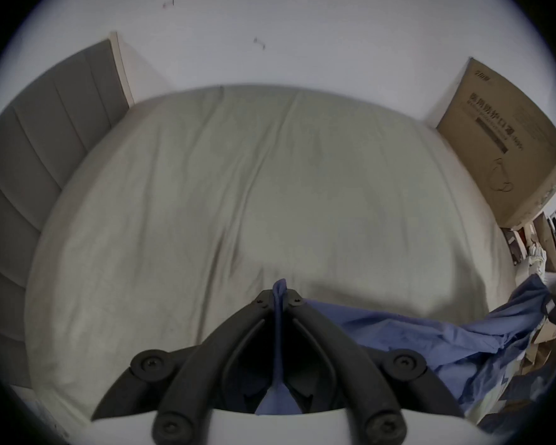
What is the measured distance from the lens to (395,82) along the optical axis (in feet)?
1.58

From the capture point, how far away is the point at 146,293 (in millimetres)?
176

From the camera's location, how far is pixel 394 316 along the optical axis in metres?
0.18

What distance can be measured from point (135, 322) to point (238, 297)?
14.4 centimetres

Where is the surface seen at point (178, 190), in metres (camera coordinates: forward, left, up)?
(0.255, 0.158, 0.050)

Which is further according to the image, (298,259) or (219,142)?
(219,142)

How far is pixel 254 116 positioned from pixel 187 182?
0.781 feet

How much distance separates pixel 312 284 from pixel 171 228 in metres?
0.20

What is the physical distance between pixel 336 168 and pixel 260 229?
18.3cm

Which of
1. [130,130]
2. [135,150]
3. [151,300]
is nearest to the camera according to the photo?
[151,300]

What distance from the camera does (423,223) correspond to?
0.876 feet

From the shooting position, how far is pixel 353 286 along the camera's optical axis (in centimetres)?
20.5

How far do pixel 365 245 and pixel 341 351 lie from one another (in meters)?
0.21

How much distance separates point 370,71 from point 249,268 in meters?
0.80

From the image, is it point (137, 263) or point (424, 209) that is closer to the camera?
point (137, 263)

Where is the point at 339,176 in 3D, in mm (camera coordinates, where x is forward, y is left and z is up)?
(296, -109, 80)

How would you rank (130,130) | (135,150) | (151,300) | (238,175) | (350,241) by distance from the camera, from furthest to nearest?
1. (130,130)
2. (135,150)
3. (238,175)
4. (350,241)
5. (151,300)

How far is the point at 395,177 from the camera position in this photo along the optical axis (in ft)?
1.04

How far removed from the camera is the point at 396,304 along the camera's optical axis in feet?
0.64

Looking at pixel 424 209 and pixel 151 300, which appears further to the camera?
pixel 424 209

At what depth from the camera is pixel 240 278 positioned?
0.660ft

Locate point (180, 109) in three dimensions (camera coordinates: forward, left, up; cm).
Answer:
(40.2, 28.4, 32.8)

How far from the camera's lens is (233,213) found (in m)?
0.24
